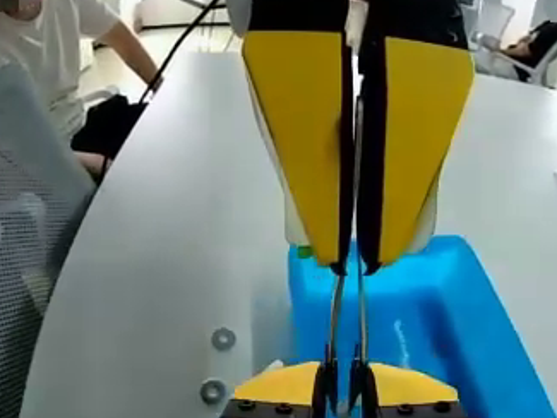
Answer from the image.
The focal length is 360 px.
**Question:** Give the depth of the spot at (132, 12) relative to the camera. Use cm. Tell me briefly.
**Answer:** Approximately 375.7 centimetres.

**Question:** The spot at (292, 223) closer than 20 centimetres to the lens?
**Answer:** yes

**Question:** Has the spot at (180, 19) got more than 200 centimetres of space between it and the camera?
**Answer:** yes

